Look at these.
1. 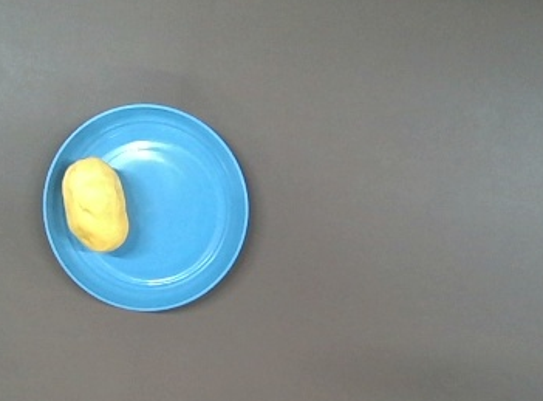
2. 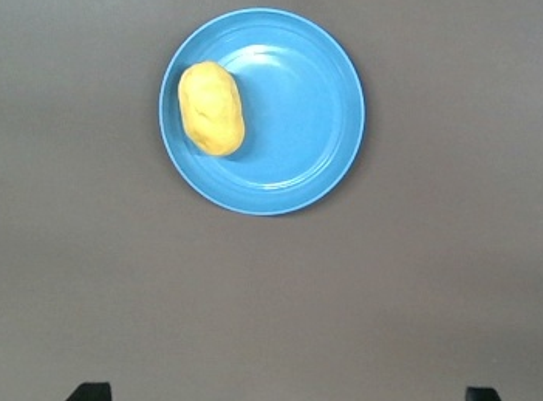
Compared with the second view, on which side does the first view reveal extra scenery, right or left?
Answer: Right.
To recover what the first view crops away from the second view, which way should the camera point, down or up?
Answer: Down.
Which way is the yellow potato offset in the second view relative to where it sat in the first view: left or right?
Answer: Right.
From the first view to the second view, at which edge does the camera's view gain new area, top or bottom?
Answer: Bottom.
